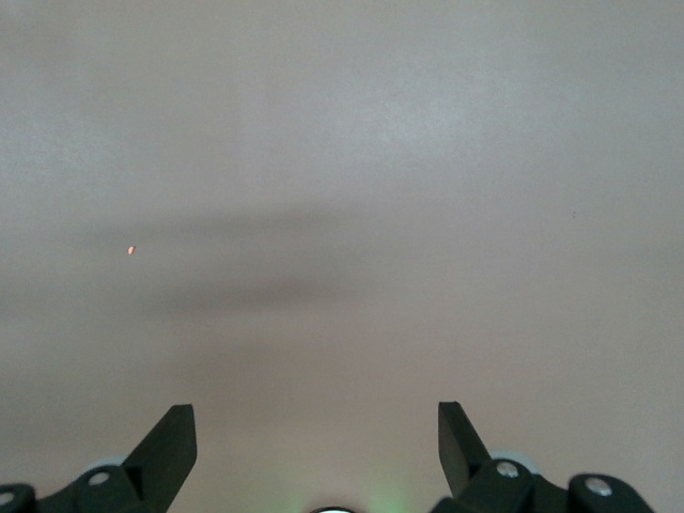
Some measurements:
Please tell me the depth of point <13, 292> as seen from the camera. Answer: About 635 mm from the camera.
What depth does the camera see point <553, 211> at? Answer: It's about 596 mm away.
I'm wondering how far point <156, 268> is from point <553, 211>. Answer: Roughly 594 mm in a straight line.
Checking: how far is point <269, 379> from my camera right now? Answer: Somewhere near 662 mm.
